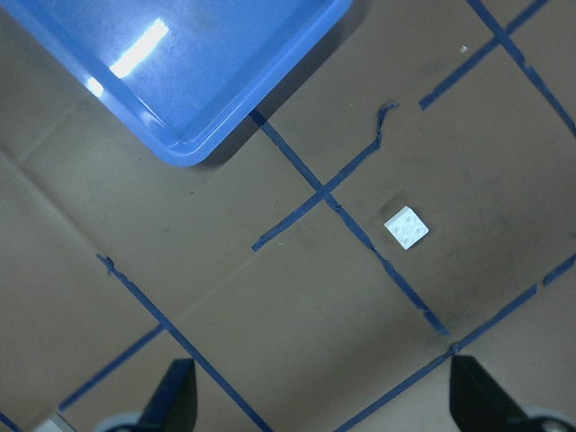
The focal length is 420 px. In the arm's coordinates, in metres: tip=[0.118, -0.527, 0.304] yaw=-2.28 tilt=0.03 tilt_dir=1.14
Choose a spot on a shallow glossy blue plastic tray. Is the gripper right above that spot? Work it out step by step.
Shallow glossy blue plastic tray: pixel (181, 67)
Where the gripper would land: (308, 235)
Gap right in the picture: about -0.131 m
Gap up in the picture: about 0.182 m
Picture right, in the arm's axes = (cos(yaw), sin(yaw)) = (cos(-2.28), sin(-2.28)) = (-0.651, -0.759)
Picture up, in the arm's axes = (-sin(yaw), cos(yaw)) = (0.759, -0.651)
Move = gap right * picture right + gap up * picture up = -0.131 * (-0.651, -0.759) + 0.182 * (0.759, -0.651) = (0.223, -0.019) m
Target = tip + move = (0.118, -0.527) + (0.223, -0.019) = (0.341, -0.546) m
Distance to move = sqrt(0.223^2 + (-0.019)^2) = 0.224 m
Lined up (within 0.02 m)? 0.224 >= 0.02, so no
